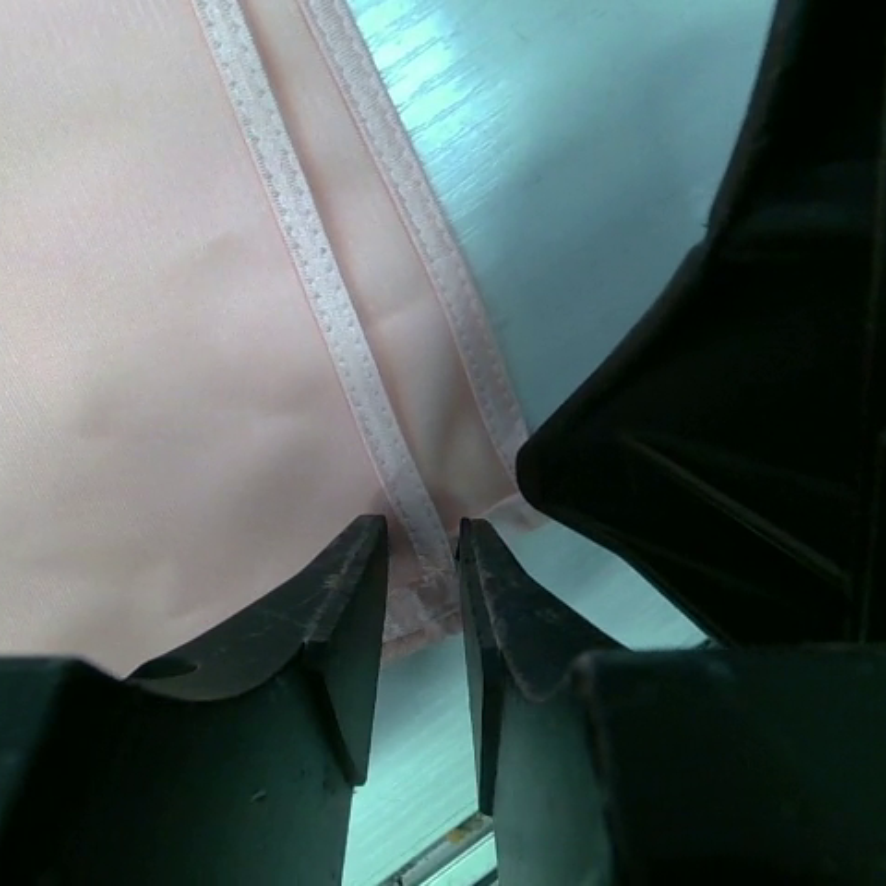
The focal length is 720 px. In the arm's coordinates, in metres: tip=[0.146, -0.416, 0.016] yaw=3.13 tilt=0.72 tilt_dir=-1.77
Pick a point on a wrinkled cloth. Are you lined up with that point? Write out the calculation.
Wrinkled cloth: at (172, 333)
Where the gripper would land if lowered straight down: (418, 525)
Error right in the picture ≈ -0.047 m
Error up in the picture ≈ 0.040 m
Picture right, in the arm's axes = (cos(yaw), sin(yaw)) = (cos(3.13), sin(3.13)) = (-1.000, 0.012)
Picture up, in the arm's axes = (-sin(yaw), cos(yaw)) = (-0.012, -1.000)
Move = error right * picture right + error up * picture up = -0.047 * (-1.000, 0.012) + 0.040 * (-0.012, -1.000) = (0.047, -0.041) m
New position = tip + move = (0.146, -0.416) + (0.047, -0.041) = (0.193, -0.457) m
Distance to move = sqrt(0.047^2 + (-0.041)^2) = 0.062 m
Lined up (within 0.02 m)? 0.062 >= 0.02, so no
